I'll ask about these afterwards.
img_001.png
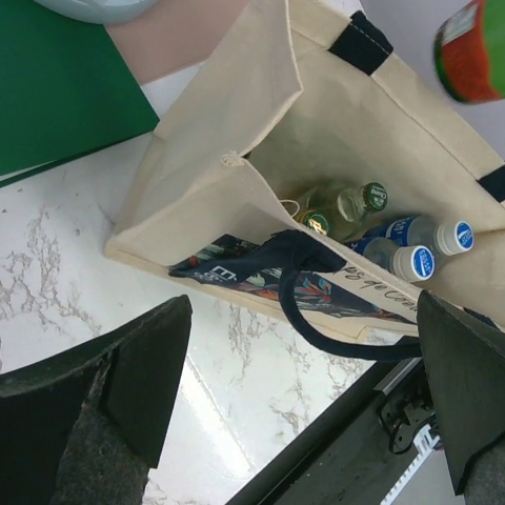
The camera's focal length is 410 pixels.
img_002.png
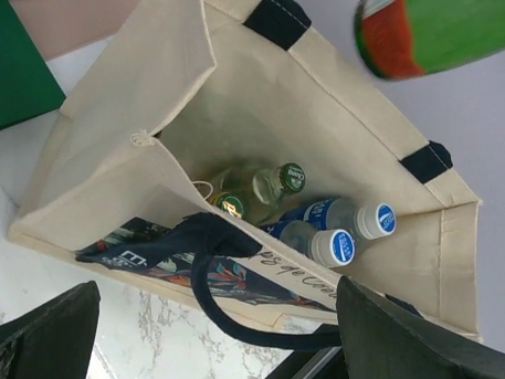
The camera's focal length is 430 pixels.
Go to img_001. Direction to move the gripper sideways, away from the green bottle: left.
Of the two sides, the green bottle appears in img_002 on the right.
